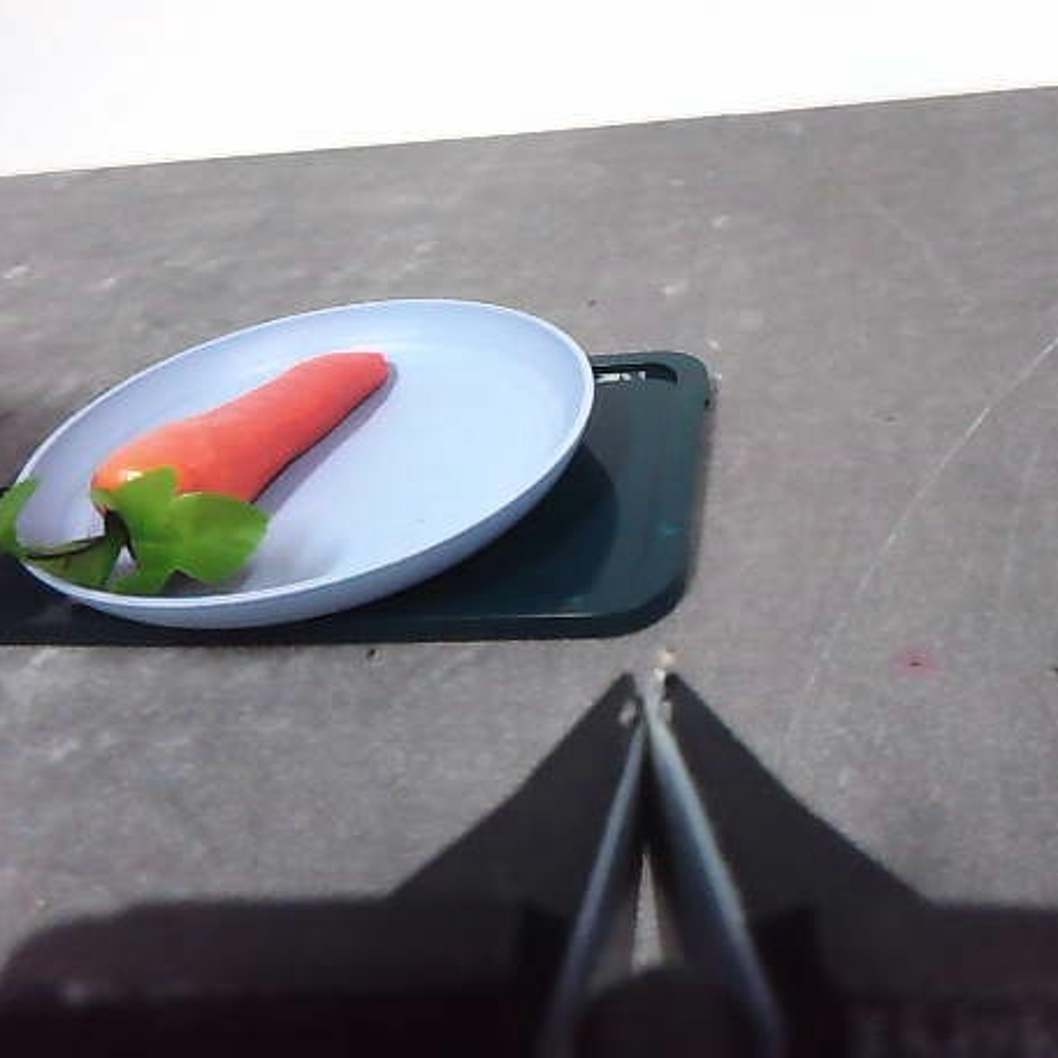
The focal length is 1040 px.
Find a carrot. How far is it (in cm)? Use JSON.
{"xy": [228, 448], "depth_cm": 34.6}
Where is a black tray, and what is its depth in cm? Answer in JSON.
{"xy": [595, 564], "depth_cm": 33.1}
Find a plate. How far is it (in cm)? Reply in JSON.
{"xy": [472, 430], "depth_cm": 39.6}
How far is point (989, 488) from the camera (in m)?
0.345
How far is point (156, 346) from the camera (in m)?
0.523
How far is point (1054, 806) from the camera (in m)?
0.245
